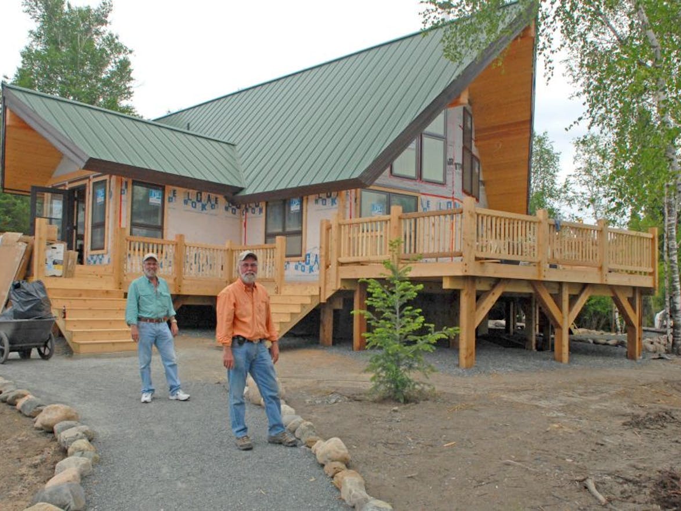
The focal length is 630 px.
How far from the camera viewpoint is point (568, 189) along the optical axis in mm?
30771

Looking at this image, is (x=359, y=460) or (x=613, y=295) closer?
(x=359, y=460)

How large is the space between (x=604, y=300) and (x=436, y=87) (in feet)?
57.5

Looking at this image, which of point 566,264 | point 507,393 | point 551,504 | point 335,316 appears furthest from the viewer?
point 335,316

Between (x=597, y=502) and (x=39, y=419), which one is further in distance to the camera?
(x=39, y=419)

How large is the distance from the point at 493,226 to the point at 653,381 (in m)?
3.74

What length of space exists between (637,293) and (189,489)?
12.4 m

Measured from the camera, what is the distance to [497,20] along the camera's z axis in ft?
40.8

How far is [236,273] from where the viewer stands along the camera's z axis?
1439cm

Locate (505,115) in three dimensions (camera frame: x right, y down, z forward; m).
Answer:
(4.72, -4.01, 17.91)

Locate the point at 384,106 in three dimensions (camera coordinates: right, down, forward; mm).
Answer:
(1101, -3736, 15736)

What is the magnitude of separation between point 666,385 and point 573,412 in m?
3.64

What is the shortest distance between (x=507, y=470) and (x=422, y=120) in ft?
32.9

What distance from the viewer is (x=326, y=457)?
16.8 feet

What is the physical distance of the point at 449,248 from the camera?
10523 mm

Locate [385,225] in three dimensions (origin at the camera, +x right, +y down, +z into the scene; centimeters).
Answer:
(83, -55, 1157)

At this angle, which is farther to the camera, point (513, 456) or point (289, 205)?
point (289, 205)

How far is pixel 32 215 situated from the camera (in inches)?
663

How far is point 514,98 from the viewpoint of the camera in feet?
57.4

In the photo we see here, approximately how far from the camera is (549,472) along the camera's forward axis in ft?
16.8

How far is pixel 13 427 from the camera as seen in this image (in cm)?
591

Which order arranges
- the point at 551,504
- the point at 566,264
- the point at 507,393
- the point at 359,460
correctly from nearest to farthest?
the point at 551,504, the point at 359,460, the point at 507,393, the point at 566,264

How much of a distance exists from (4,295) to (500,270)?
9.14m
